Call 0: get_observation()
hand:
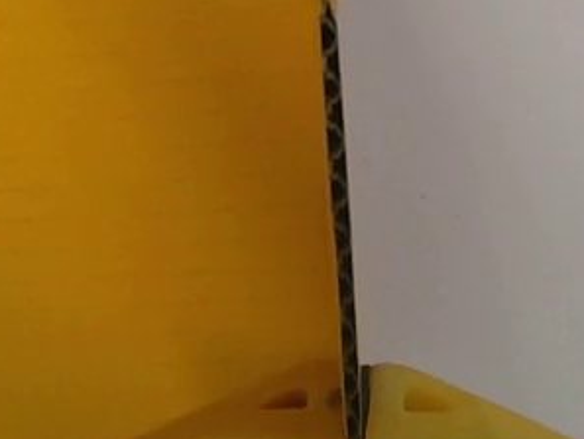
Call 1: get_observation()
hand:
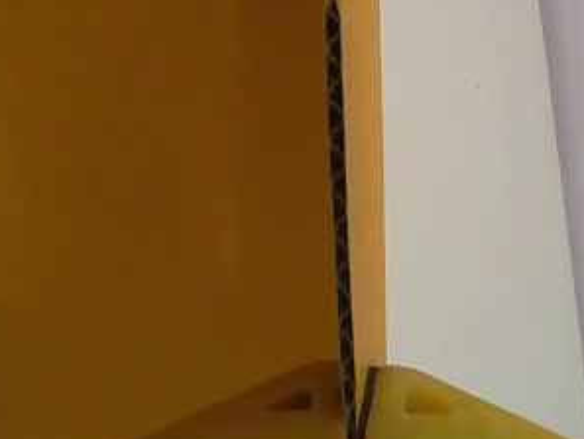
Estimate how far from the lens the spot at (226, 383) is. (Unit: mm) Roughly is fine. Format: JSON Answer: {"answer_mm": 140}
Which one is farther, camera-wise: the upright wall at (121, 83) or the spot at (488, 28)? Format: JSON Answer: {"answer": "spot at (488, 28)"}
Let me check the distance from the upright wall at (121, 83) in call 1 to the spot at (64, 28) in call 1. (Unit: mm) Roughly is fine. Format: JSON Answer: {"answer_mm": 16}
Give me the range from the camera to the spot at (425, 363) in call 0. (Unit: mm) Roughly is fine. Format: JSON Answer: {"answer_mm": 208}
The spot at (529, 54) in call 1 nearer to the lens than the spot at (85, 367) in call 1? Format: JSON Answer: {"answer": false}
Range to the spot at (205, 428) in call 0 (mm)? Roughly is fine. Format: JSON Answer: {"answer_mm": 79}
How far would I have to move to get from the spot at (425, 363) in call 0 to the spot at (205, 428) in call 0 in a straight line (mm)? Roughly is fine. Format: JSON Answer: {"answer_mm": 137}
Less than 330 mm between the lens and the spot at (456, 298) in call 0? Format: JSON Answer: {"answer": true}
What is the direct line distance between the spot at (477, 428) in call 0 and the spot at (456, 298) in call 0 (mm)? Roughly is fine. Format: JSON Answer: {"answer_mm": 142}
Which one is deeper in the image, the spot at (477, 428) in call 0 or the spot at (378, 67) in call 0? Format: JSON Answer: {"answer": "spot at (378, 67) in call 0"}
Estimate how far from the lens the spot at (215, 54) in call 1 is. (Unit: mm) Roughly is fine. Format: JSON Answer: {"answer_mm": 135}
